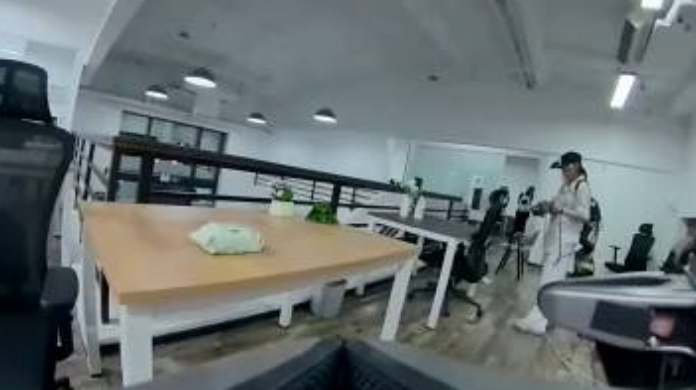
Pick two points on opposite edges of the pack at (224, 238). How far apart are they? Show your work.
Real span ≈ 19.0 cm
Edges: (191, 238), (262, 238)
Span in the image = 262 - 191 = 71 px
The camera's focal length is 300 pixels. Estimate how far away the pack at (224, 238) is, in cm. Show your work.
Distance = focal length × real span / span in the image = 300 × 19.0 / 71 = 80.3 cm
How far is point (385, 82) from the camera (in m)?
6.062
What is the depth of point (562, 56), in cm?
387.1
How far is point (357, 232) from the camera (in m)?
1.473
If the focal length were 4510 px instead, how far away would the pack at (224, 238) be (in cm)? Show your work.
Distance = focal length × real span / span in the image = 4510 × 19.0 / 71 = 1206.9 cm
